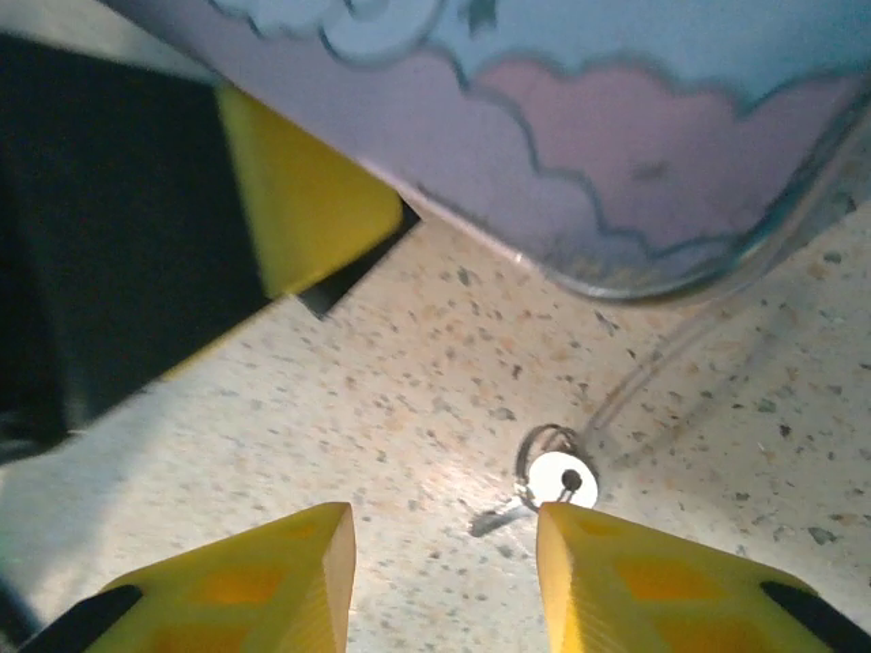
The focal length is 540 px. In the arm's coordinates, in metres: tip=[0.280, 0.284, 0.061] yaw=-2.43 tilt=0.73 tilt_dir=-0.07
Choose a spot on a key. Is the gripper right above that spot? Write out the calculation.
Key: pixel (558, 479)
Going straight down, the gripper lands at: (547, 473)
Error right in the picture ≈ 0.003 m
Error up in the picture ≈ -0.001 m
Picture right, in the arm's axes = (cos(yaw), sin(yaw)) = (cos(-2.43), sin(-2.43)) = (-0.757, -0.653)
Picture up, in the arm's axes = (-sin(yaw), cos(yaw)) = (0.653, -0.757)
Move = error right × picture right + error up × picture up = 0.003 × (-0.757, -0.653) + (-0.001) × (0.653, -0.757) = (-0.003, -0.001) m
Target = tip + move = (0.280, 0.284) + (-0.003, -0.001) = (0.277, 0.283) m
Distance to move = √((-0.003)² + (-0.001)²) = 0.003 m
Lined up (within 0.02 m)? 0.003 < 0.02, so yes
